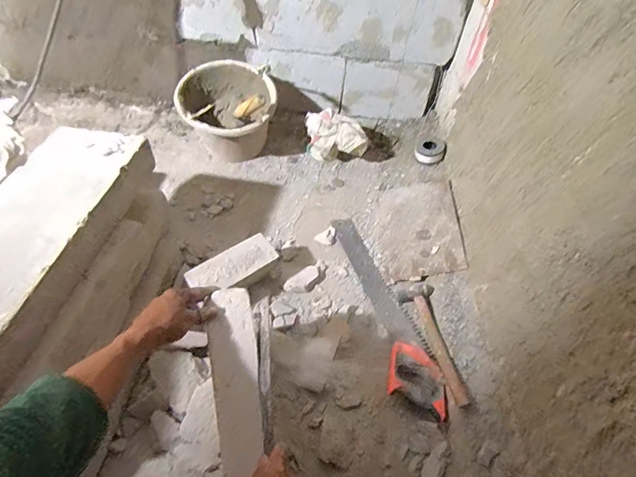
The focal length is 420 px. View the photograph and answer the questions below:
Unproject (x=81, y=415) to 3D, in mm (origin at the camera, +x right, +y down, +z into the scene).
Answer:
(-219, 164, 392)

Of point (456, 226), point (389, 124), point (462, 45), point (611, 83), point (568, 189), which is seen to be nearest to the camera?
point (611, 83)

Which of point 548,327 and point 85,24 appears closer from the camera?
point 548,327

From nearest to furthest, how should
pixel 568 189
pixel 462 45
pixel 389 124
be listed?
pixel 568 189 < pixel 462 45 < pixel 389 124

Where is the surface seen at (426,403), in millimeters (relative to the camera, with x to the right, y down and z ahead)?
(217, 329, 847)

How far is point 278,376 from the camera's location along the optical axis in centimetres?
84.9

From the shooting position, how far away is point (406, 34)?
1.236 m

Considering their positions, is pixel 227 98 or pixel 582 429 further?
pixel 227 98

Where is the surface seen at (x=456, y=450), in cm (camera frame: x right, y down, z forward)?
(25.9, 39.7, 79.5)

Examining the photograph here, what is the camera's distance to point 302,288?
3.355 ft

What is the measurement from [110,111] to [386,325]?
43.63 inches

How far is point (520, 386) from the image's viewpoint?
2.442 ft

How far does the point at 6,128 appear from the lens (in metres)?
0.925

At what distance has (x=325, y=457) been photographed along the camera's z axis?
0.811 m

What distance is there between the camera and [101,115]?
136.9 cm

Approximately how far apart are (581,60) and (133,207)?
0.829m

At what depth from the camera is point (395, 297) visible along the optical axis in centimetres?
101.6

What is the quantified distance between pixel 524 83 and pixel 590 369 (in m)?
0.536

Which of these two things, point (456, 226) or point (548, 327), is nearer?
point (548, 327)

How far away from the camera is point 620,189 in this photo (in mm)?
544

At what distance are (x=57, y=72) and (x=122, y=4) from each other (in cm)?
32.5

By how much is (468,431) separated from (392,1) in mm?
1082

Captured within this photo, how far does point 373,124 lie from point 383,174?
0.685 ft
